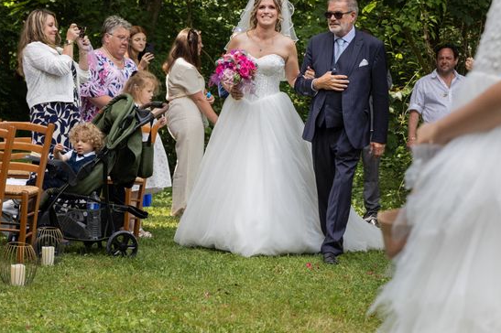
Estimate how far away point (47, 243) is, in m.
7.680
